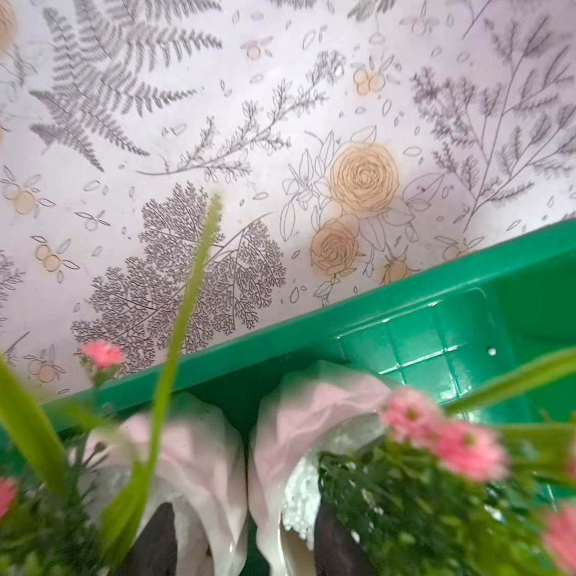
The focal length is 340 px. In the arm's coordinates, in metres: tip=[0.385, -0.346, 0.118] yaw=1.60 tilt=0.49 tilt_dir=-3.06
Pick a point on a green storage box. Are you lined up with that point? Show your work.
Green storage box: at (541, 292)
Where the gripper would land: (254, 420)
Error right in the picture: about 0.130 m
Error up in the picture: about 0.063 m
Picture right, in the arm's axes = (cos(yaw), sin(yaw)) = (cos(1.60), sin(1.60)) = (-0.029, 1.000)
Picture up, in the arm's axes = (-sin(yaw), cos(yaw)) = (-1.000, -0.029)
Move = error right * picture right + error up * picture up = 0.130 * (-0.029, 1.000) + 0.063 * (-1.000, -0.029) = (-0.067, 0.128) m
Goal = tip + move = (0.385, -0.346) + (-0.067, 0.128) = (0.318, -0.218) m
Length of the move = sqrt((-0.067)^2 + 0.128^2) = 0.144 m
Lined up (within 0.02 m)? 0.144 >= 0.02, so no
